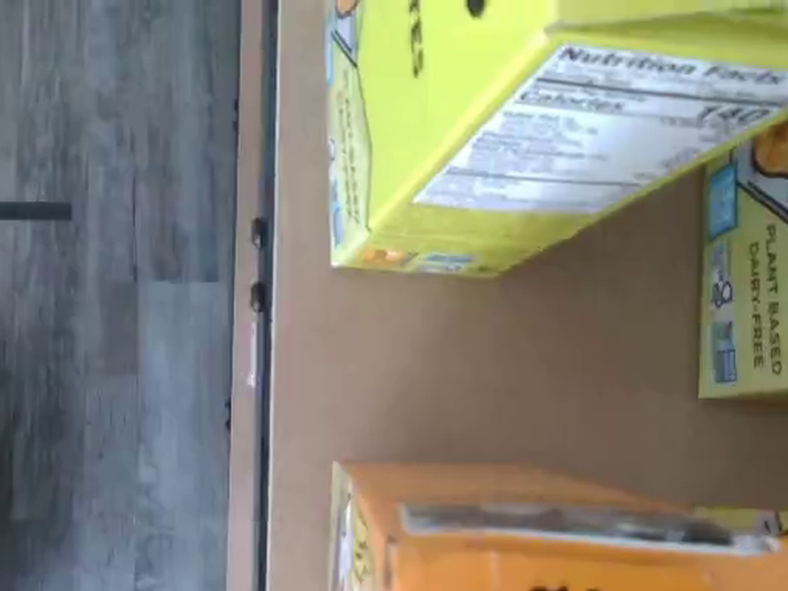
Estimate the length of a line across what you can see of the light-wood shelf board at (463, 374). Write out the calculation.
Physical size ≈ 12.4 cm
Edge pixels: (273, 371), (696, 378)
Size in pixels = √((696 - 273)² + (378 - 371)²) = 423 px
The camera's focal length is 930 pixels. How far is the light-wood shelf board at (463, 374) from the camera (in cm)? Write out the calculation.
Depth = focal length · physical size / size in pixels = 930 · 12.4 / 423 = 27.3 cm
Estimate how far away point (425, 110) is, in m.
0.173
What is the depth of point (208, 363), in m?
0.974
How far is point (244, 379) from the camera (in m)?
0.897
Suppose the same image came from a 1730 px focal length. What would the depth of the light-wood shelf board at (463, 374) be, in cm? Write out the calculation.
Depth = focal length · physical size / size in pixels = 1730 · 12.4 / 423 = 50.7 cm
